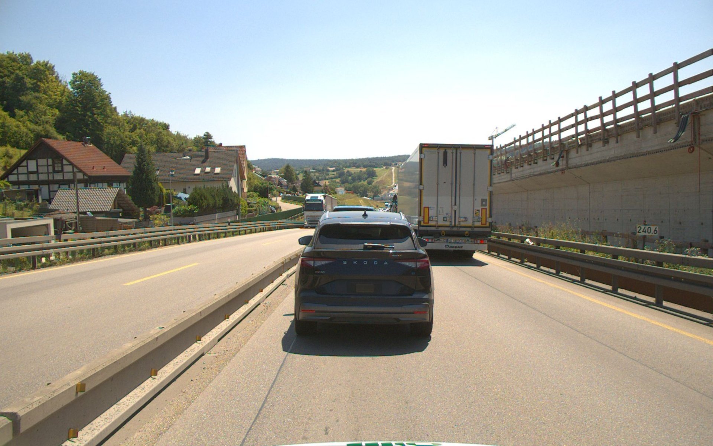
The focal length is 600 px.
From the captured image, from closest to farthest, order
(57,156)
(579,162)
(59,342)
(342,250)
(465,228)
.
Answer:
(342,250)
(59,342)
(465,228)
(579,162)
(57,156)

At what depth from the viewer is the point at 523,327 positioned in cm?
867

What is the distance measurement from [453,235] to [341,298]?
17.8m

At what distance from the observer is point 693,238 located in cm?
1819

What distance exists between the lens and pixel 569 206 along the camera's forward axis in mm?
28814

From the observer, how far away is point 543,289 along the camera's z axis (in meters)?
13.6

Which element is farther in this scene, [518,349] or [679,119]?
[679,119]

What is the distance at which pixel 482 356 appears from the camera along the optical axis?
22.6 ft

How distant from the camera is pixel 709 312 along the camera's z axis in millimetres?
10396

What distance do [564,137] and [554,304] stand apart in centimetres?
1633

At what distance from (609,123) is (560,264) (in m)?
6.48

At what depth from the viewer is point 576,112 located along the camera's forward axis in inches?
963

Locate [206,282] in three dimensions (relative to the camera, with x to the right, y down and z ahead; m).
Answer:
(-3.73, 1.44, 14.32)

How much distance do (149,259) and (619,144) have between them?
1702 cm

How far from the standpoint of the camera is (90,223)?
49624 millimetres

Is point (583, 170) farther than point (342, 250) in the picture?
Yes

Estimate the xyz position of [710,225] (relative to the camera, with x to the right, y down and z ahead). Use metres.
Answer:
(10.03, 0.15, 17.29)

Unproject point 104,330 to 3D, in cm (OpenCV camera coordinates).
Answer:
(-359, 147, 833)

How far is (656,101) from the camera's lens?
1793 cm

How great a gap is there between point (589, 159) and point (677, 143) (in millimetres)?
6554

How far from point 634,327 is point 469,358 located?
347 cm

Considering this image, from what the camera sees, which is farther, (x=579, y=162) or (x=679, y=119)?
(x=579, y=162)

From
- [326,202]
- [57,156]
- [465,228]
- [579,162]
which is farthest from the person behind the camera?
[326,202]
